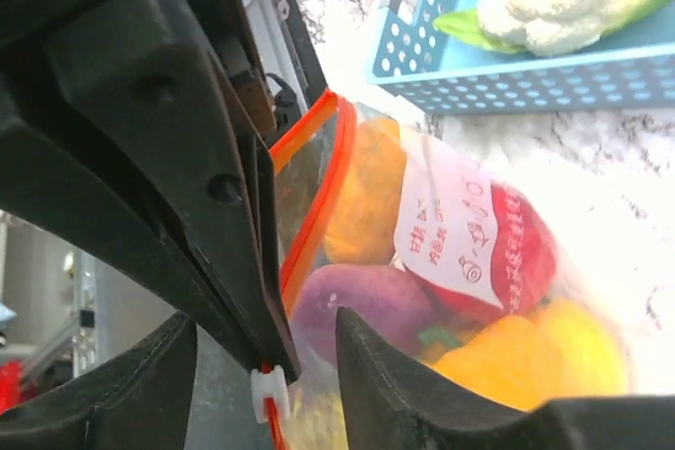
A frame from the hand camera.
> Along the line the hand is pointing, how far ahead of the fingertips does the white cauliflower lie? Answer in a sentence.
The gripper's remaining advance to be level with the white cauliflower is 23 cm.
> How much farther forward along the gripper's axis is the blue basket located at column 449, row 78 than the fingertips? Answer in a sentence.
The approach depth from the fingertips to the blue basket is about 22 cm.
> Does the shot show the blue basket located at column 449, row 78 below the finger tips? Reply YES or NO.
NO.
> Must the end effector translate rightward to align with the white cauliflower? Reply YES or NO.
YES
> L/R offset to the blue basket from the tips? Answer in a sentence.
With respect to the gripper tips, the lateral displacement of the blue basket is 12 cm right.
